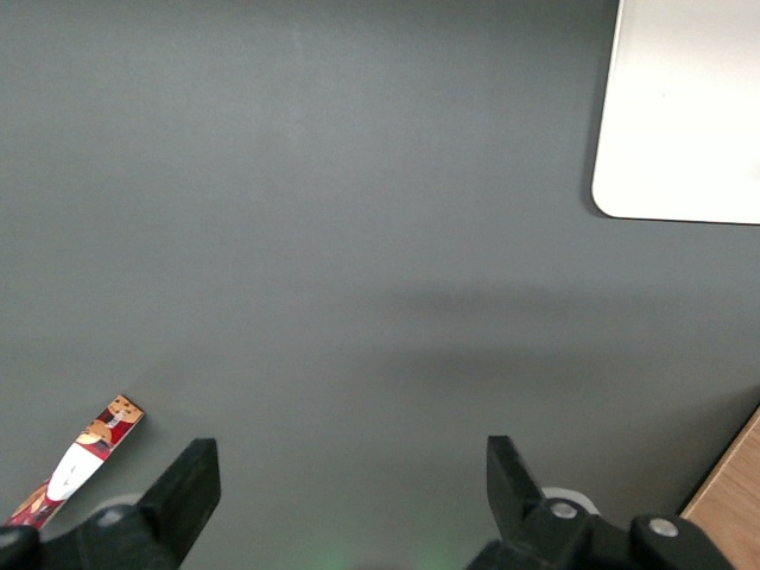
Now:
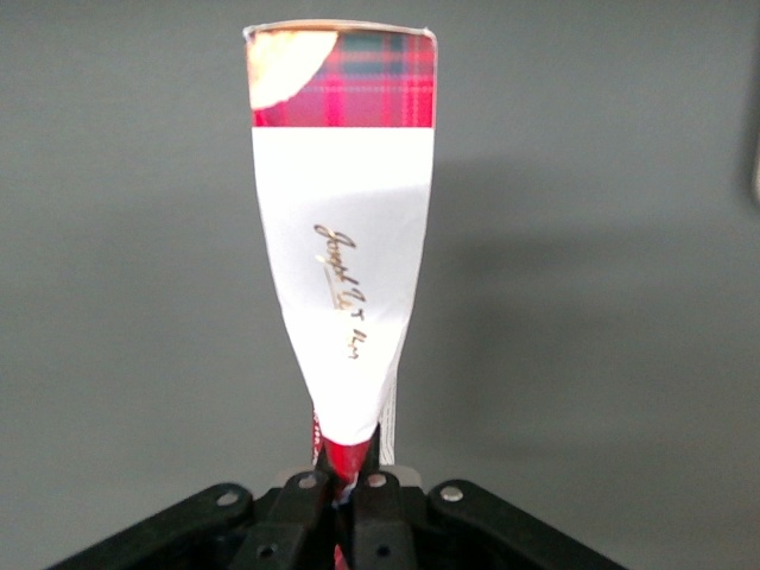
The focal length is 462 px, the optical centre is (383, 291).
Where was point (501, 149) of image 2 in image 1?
[420, 150]
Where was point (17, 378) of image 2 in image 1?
[41, 283]
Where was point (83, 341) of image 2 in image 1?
[98, 259]
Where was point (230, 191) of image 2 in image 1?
[225, 158]
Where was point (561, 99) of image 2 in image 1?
[462, 120]
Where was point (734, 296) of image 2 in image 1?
[576, 273]
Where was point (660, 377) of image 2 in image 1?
[524, 329]
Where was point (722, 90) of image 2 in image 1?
[569, 129]
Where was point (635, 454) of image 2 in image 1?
[504, 387]
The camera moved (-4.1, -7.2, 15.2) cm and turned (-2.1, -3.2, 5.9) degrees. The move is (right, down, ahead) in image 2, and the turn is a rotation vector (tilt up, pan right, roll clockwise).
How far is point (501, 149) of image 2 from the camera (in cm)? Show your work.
In image 1: (420, 150)
Lens distortion: small
With the camera's turn undone = (420, 150) rotated by (2.1, 3.2, -5.9) degrees = (431, 126)
Disparity in x = 431 - 501 = -70 px
Pixels from centre = 431 - 383 = 48 px
Depth = (focal length * move right - pixels from centre * move ahead) / disparity = (462 * (-4.1) - 48 * 15.2) / (-70) = (-1894.2 - 729.6) / (-70) = -2623.8 / (-70) = 37.5 cm
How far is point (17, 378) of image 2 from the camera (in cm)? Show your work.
In image 1: (41, 283)
Lens distortion: small
With the camera's turn undone = (41, 283) rotated by (2.1, 3.2, -5.9) degrees = (79, 299)
Disparity in y = 299 - 378 = -79 px
Pixels from centre = 299 - 291 = 8 px
Depth = (focal length * move down - pixels from centre * move ahead) / disparity = (462 * (-7.2) - 8 * 15.2) / (-79) = (-3326.4 - 121.6) / (-79) = -3448 / (-79) = 43.6 cm
